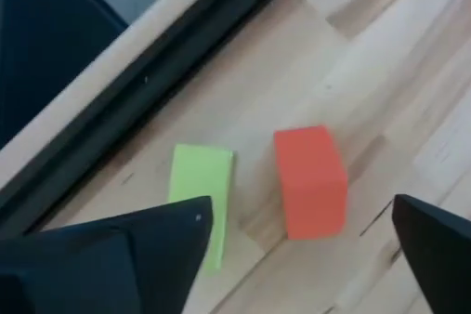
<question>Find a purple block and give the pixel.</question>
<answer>not in this picture</answer>
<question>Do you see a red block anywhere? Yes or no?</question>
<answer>yes</answer>
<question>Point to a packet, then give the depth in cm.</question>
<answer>no packet in view</answer>
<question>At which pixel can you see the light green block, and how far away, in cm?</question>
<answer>(202, 175), 14.6 cm</answer>
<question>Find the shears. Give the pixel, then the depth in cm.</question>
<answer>shears not found</answer>
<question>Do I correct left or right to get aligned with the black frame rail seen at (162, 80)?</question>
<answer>left</answer>
